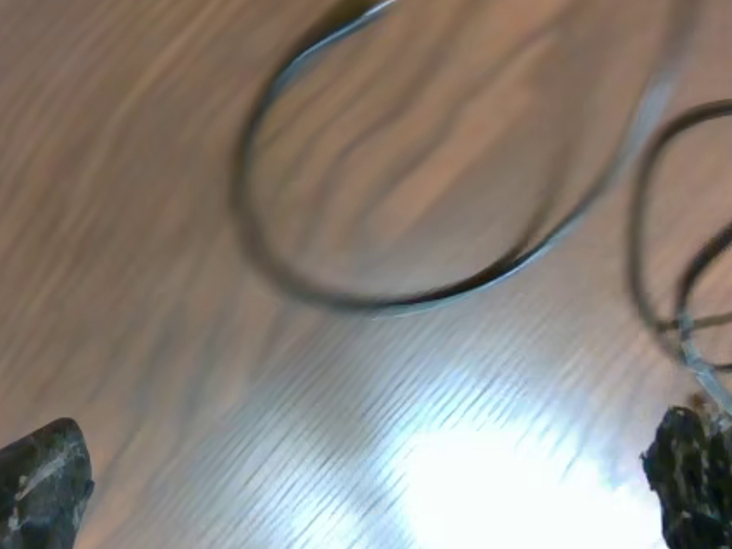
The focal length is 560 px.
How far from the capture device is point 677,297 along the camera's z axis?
0.276 meters

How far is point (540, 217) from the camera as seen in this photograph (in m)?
0.257

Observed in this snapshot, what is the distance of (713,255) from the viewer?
274mm

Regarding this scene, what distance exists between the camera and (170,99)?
22.5 centimetres

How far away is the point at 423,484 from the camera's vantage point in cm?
28.1

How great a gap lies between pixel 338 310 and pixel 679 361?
0.575ft

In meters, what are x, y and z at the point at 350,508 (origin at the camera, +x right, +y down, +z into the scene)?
(-0.008, 0.116, 0.278)

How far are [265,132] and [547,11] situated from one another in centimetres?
13.0

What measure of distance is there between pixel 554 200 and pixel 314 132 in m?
0.113

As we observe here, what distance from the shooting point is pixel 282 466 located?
0.268 metres

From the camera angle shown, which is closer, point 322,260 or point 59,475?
point 59,475

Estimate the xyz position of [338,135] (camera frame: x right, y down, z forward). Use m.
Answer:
(-0.012, -0.059, 0.237)

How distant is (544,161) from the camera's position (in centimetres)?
25.2

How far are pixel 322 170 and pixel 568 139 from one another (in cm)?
11.0

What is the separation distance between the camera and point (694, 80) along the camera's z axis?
9.94 inches

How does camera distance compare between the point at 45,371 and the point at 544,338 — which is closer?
the point at 45,371

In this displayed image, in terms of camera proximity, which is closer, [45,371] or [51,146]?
[51,146]
